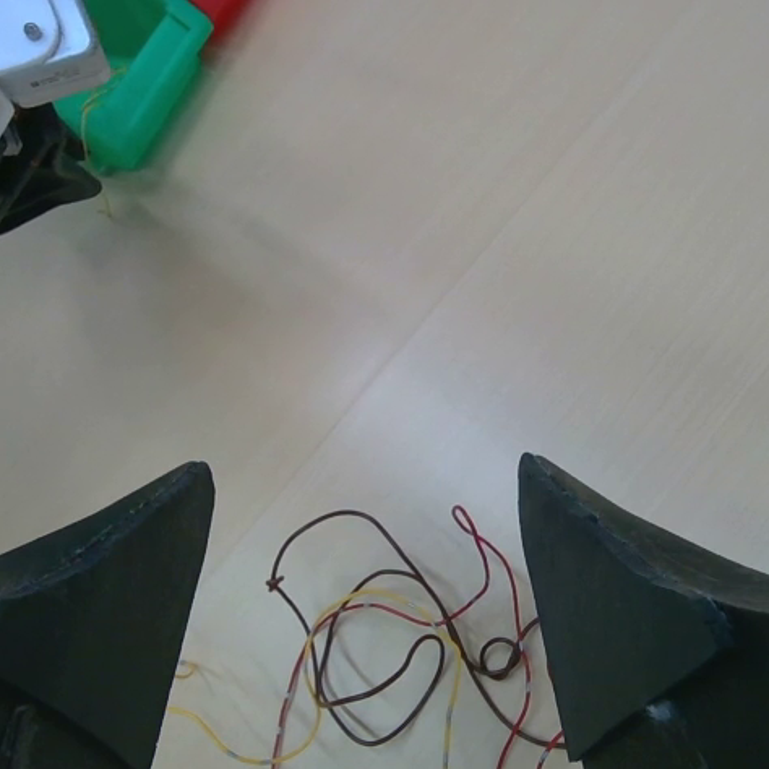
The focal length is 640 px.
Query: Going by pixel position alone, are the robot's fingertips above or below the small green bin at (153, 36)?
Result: Below.
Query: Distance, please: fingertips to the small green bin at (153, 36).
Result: Approximately 39.9 cm.
